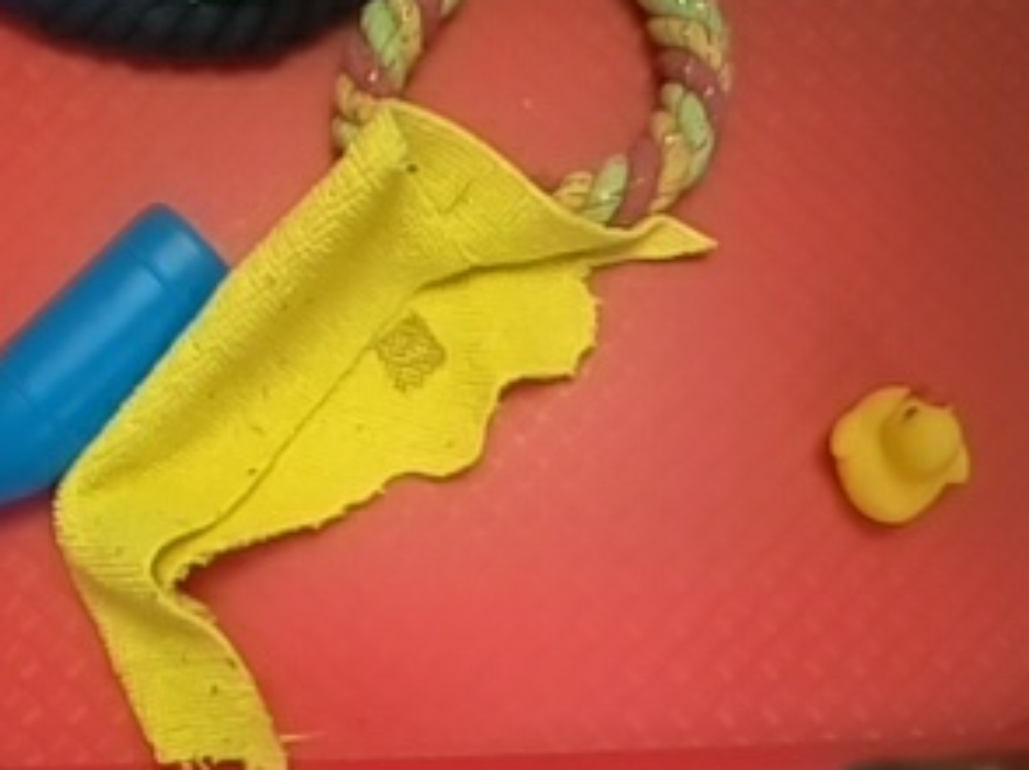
<question>Suppose an object were set at the exact midpoint of the yellow duck near <897, 449> and the blue bottle near <47, 390>. Would it show up left of the yellow duck near <897, 449> in the image?
[1] no
[2] yes</question>
<answer>2</answer>
<question>If a marble started at the blue bottle near <47, 390> and rolled straight toward the right edge of the photo, would it cross the photo's centre line?
[1] yes
[2] no</question>
<answer>1</answer>
